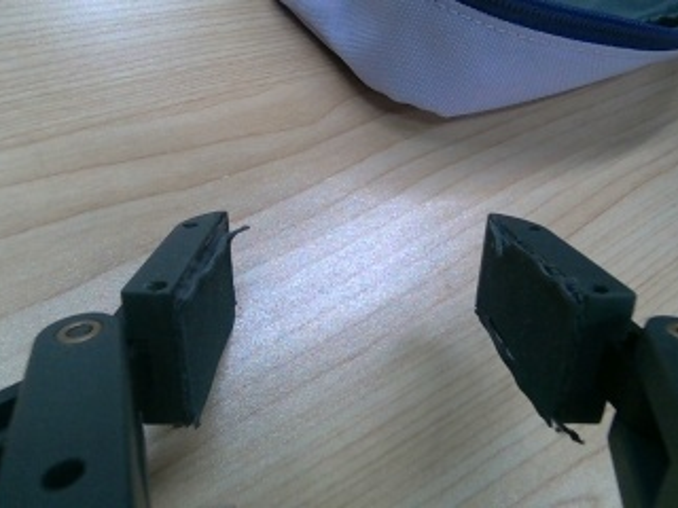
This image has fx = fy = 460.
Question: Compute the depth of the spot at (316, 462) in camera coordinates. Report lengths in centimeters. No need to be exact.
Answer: around 9 centimeters

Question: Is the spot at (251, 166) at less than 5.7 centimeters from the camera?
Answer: nope

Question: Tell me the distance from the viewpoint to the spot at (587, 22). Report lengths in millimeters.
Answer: around 123 millimeters

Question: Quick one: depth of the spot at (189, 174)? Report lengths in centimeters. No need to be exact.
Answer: around 12 centimeters

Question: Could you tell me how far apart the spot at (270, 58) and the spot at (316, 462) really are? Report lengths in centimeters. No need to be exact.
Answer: around 12 centimeters

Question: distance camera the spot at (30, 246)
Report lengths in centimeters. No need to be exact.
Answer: around 10 centimeters

